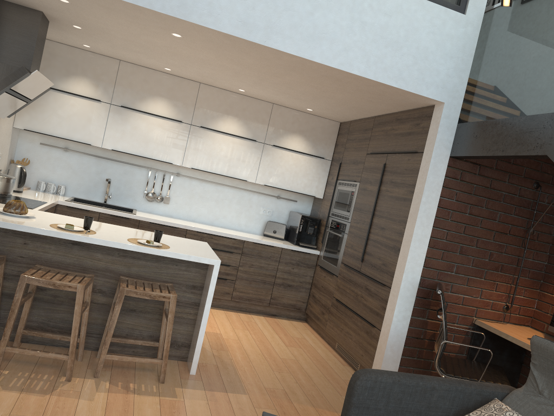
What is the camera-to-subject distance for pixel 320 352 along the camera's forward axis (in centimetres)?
464

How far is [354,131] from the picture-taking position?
5.35 m

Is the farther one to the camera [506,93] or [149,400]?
[506,93]

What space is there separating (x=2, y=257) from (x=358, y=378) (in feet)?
7.90

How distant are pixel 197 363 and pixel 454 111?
109 inches

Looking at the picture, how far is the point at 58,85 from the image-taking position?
493 centimetres

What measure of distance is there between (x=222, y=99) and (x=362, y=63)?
7.23 ft

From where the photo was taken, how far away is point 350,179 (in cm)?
518

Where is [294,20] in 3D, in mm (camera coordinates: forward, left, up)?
(3407, -121, 1331)

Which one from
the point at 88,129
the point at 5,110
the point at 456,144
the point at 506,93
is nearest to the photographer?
the point at 506,93

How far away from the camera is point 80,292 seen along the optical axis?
9.61 feet

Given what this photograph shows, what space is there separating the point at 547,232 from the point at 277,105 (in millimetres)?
3060

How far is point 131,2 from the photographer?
3112mm

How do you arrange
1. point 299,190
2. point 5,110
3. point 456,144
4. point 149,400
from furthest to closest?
1. point 299,190
2. point 5,110
3. point 456,144
4. point 149,400

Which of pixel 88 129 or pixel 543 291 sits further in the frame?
pixel 88 129

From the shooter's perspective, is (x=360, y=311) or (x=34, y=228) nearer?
(x=34, y=228)

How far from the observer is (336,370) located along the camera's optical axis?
13.9 feet

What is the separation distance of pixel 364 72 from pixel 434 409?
2.34 metres

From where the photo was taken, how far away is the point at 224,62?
162 inches

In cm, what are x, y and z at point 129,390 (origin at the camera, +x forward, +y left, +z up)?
(301, 92, -114)

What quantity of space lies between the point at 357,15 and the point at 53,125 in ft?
10.8

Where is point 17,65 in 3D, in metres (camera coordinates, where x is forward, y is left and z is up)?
(3.82, 2.07, 1.13)

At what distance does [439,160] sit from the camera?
3830 millimetres
